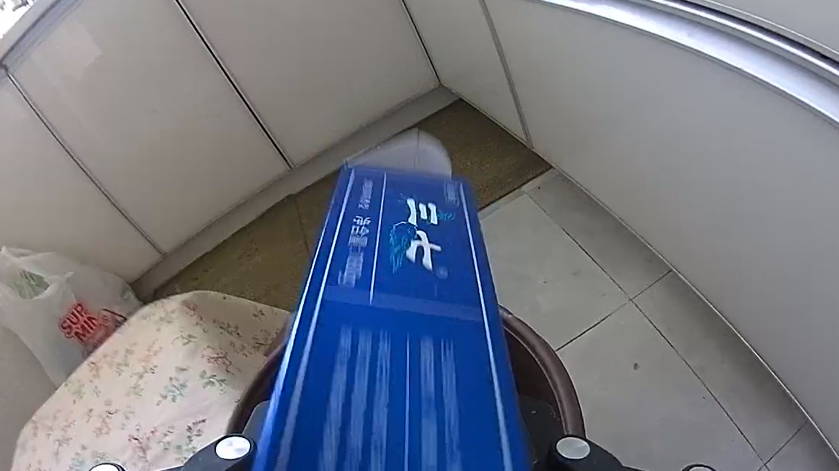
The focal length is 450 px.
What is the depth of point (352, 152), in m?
1.05
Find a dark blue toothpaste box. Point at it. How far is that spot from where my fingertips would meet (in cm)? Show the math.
Where the fingertips would meet: pixel (409, 378), depth ≈ 12.9 cm
Dark blue toothpaste box: pixel (391, 466), depth ≈ 7.1 cm
Forward = object depth − fingertip depth = 7.1 − 12.9 = -5.8 cm
Right of the fingertips ≈ -0.4 cm
Down from the fingertips ≈ 0.0 cm
Straight-line distance = √(forward² + right² + down²) = √((-5.8)² + (-0.4)² + 0.0²) = 5.8 cm
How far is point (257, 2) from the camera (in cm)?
75.1
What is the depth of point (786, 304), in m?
0.28
